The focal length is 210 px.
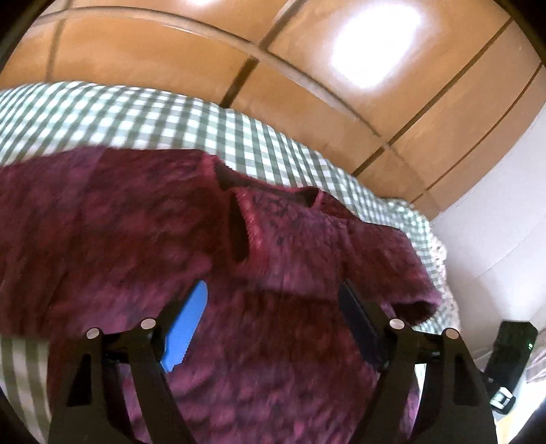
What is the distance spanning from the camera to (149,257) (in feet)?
0.395

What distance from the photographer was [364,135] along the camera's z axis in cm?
39.9

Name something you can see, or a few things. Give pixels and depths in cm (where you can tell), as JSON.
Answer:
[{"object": "green-and-white checked cloth", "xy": [143, 120], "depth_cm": 18.7}, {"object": "white wall", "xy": [505, 205]}]

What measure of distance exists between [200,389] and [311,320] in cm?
10.3

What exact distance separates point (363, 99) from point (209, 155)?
0.318 metres

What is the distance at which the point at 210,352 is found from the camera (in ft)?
0.358

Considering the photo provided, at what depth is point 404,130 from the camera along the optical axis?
15.42 inches

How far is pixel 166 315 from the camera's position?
2.99 inches

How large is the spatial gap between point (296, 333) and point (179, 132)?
0.784 ft

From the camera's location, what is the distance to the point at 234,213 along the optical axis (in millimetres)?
179

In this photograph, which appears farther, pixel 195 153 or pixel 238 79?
pixel 238 79

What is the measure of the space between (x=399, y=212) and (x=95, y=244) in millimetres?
680

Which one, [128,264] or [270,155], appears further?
[270,155]

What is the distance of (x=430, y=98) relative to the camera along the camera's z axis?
0.310 metres

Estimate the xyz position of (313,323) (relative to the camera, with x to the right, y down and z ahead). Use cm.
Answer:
(3.2, 8.0, 16.0)

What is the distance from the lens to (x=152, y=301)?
107 mm

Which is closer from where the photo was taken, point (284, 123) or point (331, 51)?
point (331, 51)

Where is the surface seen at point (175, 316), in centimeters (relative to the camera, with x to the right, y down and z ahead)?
(-4.2, 3.7, 7.6)
